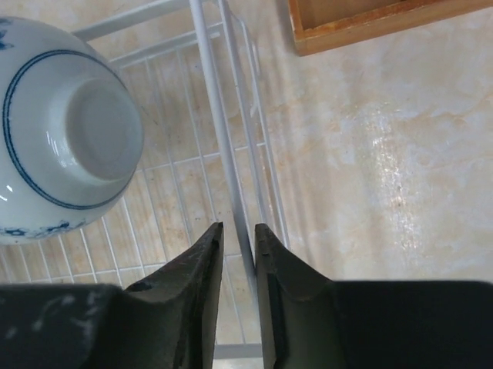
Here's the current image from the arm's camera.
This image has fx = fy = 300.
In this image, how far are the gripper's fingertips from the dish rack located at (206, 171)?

~14.7 cm.

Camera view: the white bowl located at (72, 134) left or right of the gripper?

Left.

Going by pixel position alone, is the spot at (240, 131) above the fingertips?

Yes.

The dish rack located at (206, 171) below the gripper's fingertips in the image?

No.

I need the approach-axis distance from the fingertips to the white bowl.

~2.1 cm.

